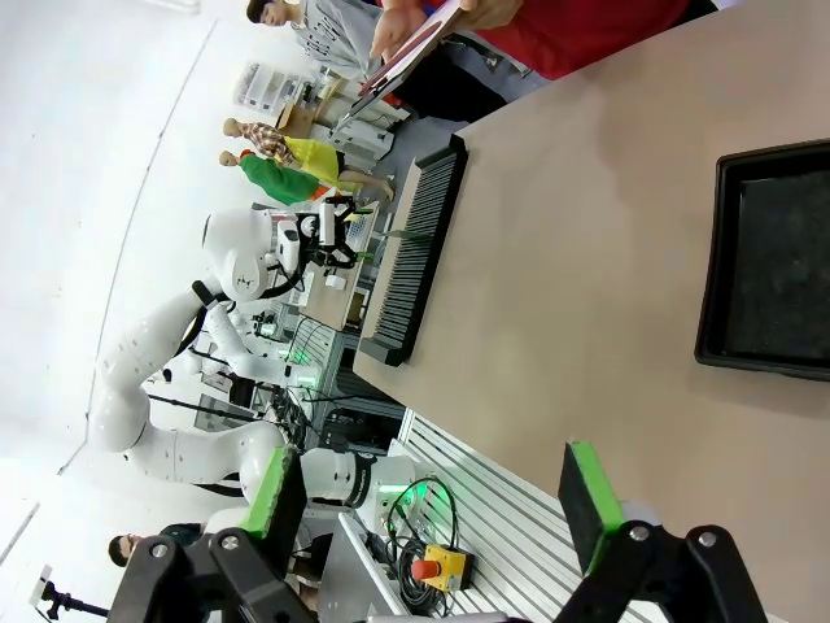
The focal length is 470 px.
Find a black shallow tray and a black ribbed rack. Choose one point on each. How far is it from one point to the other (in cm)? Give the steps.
Black shallow tray: pixel (765, 317), depth ≈ 30.1 cm
Black ribbed rack: pixel (391, 344), depth ≈ 93.6 cm
Difference across the image ≈ 33.7 cm
Depth difference = 93.6 − 30.1 = 63.5 cm
Distance = √(difference across the image² + depth difference²) = √(33.7² + 63.5²) = 71.9 cm
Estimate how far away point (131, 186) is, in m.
4.32
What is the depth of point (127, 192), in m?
4.31
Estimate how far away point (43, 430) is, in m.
4.08
